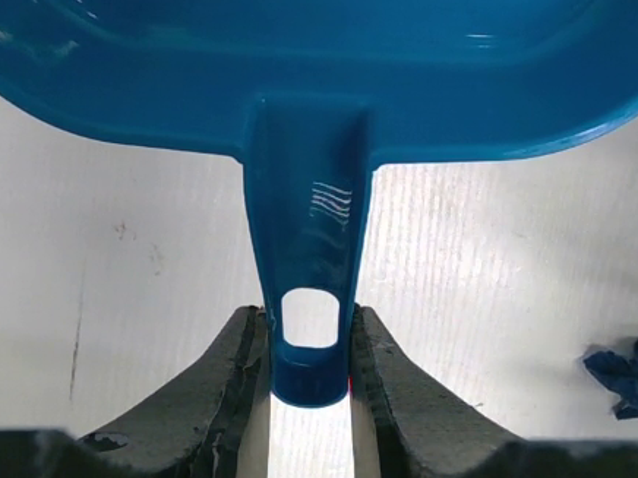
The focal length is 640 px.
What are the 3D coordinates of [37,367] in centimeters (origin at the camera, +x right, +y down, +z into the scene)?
(-12.3, 5.7, 28.1)

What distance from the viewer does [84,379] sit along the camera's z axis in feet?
0.930

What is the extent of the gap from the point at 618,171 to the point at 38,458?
1.005 ft

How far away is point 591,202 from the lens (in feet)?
0.970

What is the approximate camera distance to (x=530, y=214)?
0.963 ft

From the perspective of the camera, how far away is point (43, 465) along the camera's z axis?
37 millimetres

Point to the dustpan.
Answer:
[321,18]

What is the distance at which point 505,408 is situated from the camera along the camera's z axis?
303mm

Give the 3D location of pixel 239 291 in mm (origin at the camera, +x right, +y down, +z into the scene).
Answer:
(-34, 24, 285)

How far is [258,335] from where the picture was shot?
0.399 feet

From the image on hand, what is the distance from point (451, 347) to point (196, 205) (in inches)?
5.30

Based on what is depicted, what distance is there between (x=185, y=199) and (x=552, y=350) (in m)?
0.186

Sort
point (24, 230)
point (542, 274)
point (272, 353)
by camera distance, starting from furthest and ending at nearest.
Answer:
point (542, 274)
point (24, 230)
point (272, 353)

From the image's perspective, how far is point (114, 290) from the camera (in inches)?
11.04

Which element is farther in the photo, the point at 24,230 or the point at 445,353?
the point at 445,353

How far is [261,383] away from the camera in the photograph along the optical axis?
117 millimetres

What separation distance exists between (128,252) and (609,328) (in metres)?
0.229

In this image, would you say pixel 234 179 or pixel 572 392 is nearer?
pixel 234 179
